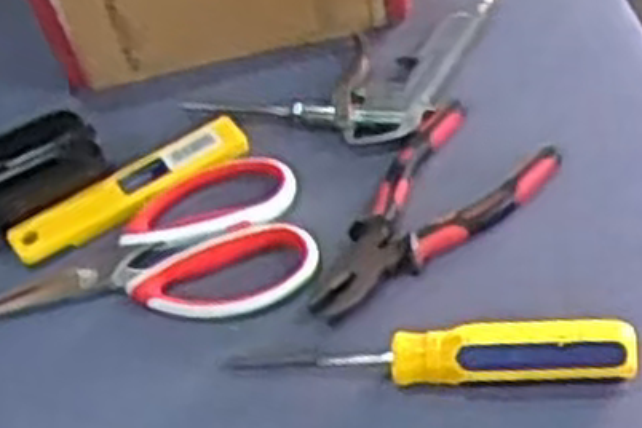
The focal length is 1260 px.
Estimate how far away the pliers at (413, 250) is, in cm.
64.7
